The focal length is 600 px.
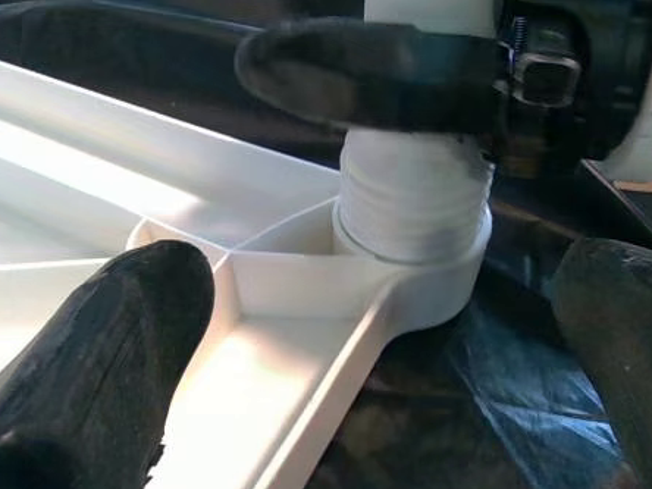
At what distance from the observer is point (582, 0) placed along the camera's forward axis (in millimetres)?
128

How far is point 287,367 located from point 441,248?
0.066 meters

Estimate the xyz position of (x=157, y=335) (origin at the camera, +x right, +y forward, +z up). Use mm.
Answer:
(-22, 80, -12)

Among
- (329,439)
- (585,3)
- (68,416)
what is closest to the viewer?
(68,416)

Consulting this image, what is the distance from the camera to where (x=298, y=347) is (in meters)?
0.210

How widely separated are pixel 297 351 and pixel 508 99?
11.4 cm

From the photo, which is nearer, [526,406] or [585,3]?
[585,3]

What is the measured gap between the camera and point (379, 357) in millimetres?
225

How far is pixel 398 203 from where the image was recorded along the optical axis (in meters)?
0.188

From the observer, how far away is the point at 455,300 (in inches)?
8.79

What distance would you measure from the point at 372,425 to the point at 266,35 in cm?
13.5

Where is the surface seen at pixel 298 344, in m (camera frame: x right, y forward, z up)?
(-0.009, 0.211, -0.035)

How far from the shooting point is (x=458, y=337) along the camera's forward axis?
230 millimetres

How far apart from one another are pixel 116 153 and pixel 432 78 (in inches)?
7.62

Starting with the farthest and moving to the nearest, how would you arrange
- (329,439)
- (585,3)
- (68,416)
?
(329,439) → (585,3) → (68,416)

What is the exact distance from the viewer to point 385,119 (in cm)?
14.2

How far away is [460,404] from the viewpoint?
0.703 feet

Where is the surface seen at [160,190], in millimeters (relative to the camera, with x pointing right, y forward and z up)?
(-74, 269, 25)

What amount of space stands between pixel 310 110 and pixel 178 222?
12.3 cm

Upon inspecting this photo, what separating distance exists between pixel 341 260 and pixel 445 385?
61 mm

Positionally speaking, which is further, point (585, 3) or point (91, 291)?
point (585, 3)

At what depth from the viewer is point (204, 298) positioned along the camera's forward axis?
0.099 m

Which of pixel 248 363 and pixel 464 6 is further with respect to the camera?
pixel 248 363
